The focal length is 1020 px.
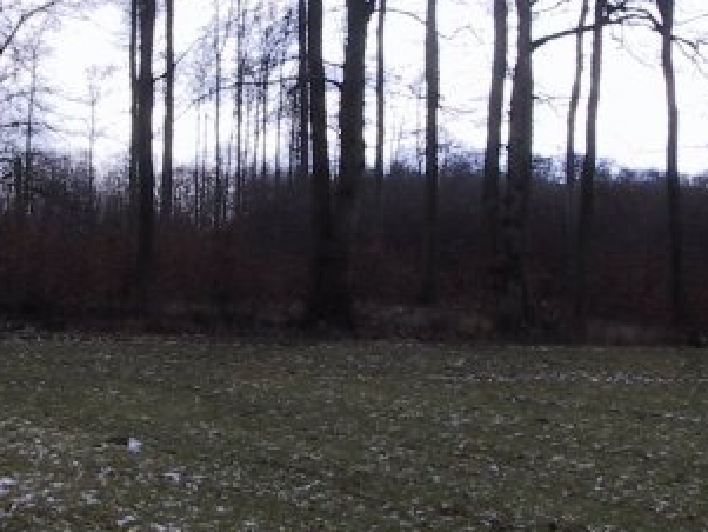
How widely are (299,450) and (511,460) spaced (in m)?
1.59

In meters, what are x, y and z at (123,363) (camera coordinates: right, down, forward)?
(-2.94, 1.23, 13.02)

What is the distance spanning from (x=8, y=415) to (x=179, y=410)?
1.54 meters

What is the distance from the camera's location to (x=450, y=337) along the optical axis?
18419 millimetres

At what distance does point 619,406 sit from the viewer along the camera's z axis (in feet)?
35.8

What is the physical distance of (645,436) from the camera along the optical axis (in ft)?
29.9

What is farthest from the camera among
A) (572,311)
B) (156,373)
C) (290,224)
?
(290,224)

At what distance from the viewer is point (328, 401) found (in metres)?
10.4

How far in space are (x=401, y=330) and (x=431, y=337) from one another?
66 centimetres

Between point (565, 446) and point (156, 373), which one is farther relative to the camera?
point (156, 373)

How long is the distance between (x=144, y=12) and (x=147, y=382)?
1414cm

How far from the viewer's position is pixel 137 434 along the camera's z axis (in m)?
8.23

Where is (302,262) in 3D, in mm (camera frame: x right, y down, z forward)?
(-1137, -95, 22237)

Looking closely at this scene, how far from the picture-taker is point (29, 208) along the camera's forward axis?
24.4 m

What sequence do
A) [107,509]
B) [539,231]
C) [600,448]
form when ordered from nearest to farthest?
1. [107,509]
2. [600,448]
3. [539,231]

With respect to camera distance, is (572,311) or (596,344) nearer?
(596,344)

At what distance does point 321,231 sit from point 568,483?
11.3 meters

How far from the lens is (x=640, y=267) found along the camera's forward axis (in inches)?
1285

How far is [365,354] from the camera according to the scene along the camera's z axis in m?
15.2

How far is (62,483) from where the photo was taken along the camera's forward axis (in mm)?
6388

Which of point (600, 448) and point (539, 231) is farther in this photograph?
point (539, 231)

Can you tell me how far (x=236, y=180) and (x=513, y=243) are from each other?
22270 mm

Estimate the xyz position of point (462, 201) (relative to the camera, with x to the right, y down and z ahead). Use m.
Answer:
(4.33, -2.64, 41.14)
